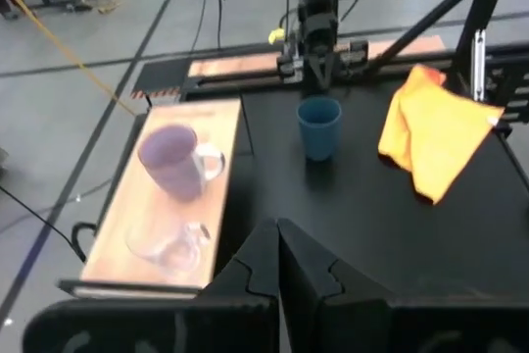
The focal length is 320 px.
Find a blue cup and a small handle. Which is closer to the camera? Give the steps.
Blue cup: at (319, 108), depth ≈ 65.4 cm
Small handle: at (204, 152), depth ≈ 48.4 cm
Compare the depths: 48.4 < 65.4
Answer: small handle
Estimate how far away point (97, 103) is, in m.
2.59
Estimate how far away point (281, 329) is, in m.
0.51
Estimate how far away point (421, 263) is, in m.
0.54
